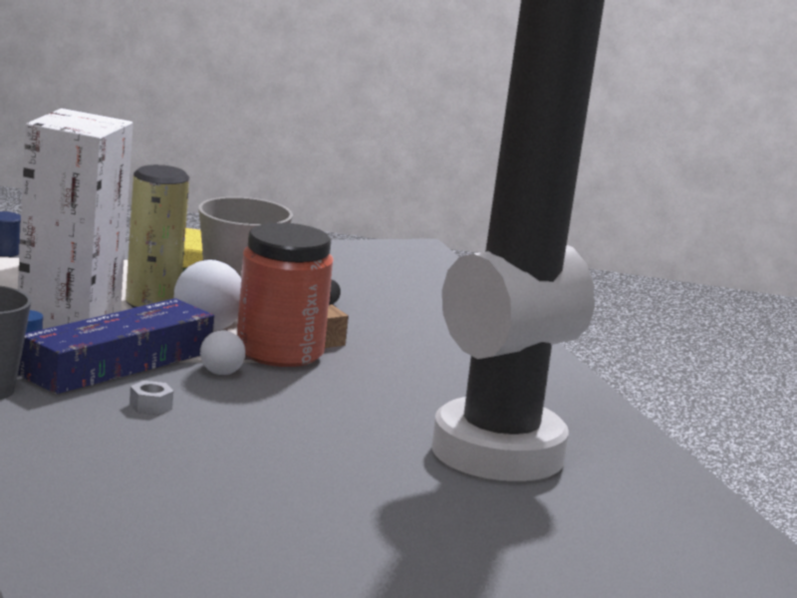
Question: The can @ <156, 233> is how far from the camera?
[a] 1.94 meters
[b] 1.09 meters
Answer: a

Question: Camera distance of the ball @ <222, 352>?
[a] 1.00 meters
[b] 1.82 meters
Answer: b

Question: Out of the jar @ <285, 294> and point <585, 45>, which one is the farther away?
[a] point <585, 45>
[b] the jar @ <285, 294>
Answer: b

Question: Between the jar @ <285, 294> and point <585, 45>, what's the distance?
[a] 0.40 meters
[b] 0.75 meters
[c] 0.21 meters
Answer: a

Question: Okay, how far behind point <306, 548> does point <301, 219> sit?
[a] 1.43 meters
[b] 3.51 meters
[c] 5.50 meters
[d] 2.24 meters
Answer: b

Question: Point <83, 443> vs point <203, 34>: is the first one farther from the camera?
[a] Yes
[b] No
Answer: b

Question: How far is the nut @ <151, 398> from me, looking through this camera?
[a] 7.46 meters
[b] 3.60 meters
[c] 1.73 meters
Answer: c

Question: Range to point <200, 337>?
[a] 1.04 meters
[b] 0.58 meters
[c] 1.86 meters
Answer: c

